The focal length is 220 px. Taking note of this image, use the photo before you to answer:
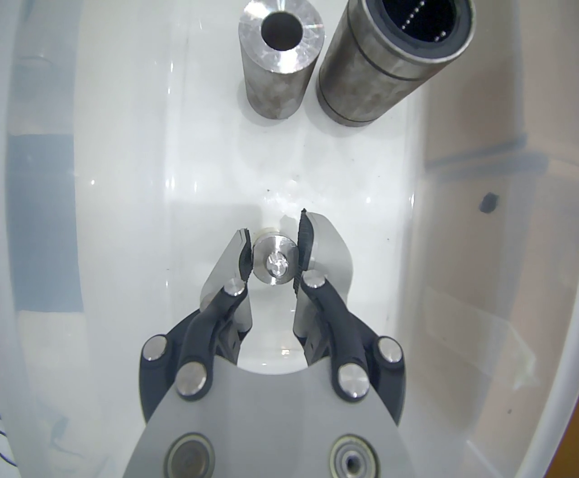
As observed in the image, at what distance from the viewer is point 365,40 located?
0.080 metres

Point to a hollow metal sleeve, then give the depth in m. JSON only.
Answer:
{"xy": [278, 67], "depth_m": 0.092}

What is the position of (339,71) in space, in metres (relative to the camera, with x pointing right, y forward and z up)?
(0.028, 0.106, 0.079)

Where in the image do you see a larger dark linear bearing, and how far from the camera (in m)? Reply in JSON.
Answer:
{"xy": [385, 67], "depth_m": 0.084}

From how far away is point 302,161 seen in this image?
146 mm

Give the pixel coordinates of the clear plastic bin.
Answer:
(135,135)

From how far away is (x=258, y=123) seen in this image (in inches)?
5.59

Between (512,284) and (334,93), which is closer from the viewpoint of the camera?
(512,284)

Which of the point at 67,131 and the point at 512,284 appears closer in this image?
the point at 512,284

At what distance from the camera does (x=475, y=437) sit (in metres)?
0.099

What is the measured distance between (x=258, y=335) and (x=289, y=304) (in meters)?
0.033

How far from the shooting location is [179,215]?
0.470 ft

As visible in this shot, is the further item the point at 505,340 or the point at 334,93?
the point at 334,93

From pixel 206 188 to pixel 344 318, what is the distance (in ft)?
0.379

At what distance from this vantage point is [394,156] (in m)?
0.151

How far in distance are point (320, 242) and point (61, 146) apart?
17.4 centimetres

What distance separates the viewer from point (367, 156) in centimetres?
14.9

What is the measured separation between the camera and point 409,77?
0.282 ft

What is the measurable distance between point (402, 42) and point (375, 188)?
0.089 metres

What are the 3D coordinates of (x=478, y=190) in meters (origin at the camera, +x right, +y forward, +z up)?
(0.103, 0.108, 0.020)
